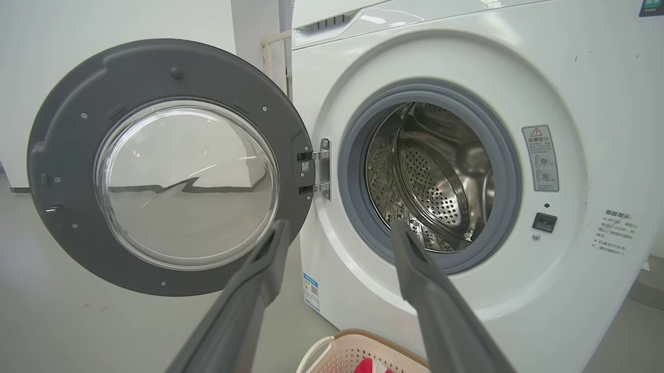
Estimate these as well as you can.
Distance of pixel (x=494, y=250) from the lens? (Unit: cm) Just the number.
36.0
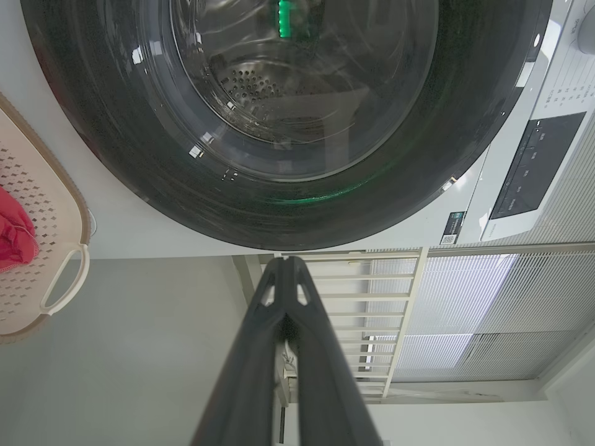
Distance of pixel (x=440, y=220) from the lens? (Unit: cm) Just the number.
44.5
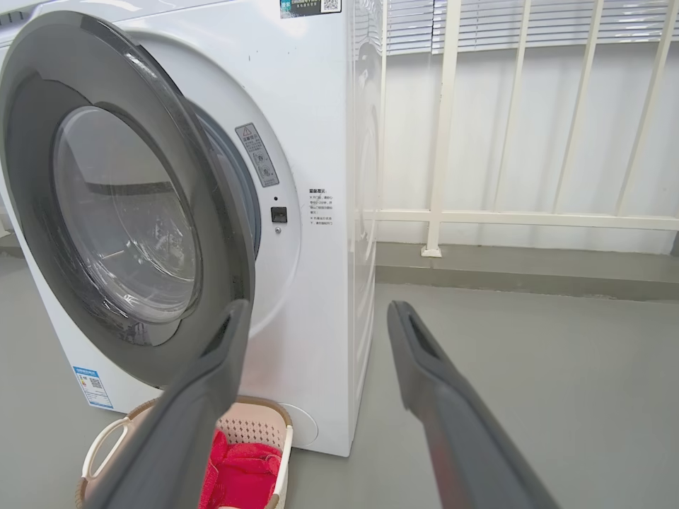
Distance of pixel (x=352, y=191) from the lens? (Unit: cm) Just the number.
43.7
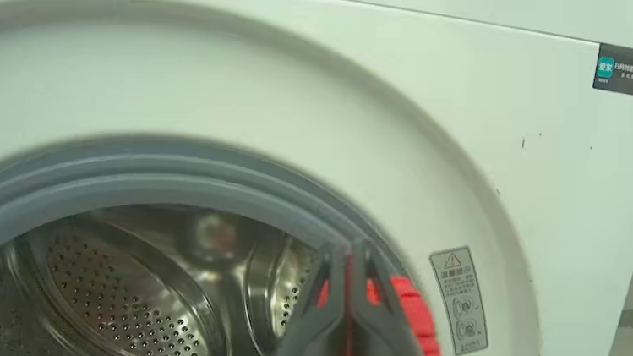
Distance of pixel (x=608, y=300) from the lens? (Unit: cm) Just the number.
25.5
